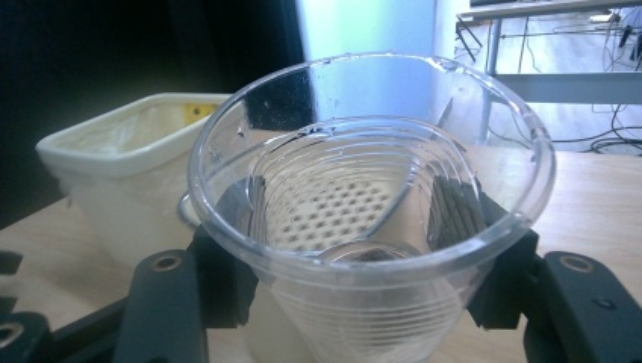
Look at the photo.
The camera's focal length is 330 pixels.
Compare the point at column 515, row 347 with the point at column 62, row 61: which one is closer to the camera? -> The point at column 515, row 347
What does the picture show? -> A robot gripper holds a clear plastic cup above a light wooden table, with a white open tub to the left and cables on the floor behind.
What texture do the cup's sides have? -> Horizontal ridges
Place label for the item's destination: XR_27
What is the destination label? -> XR_27
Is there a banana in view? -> No, there is no banana in view.
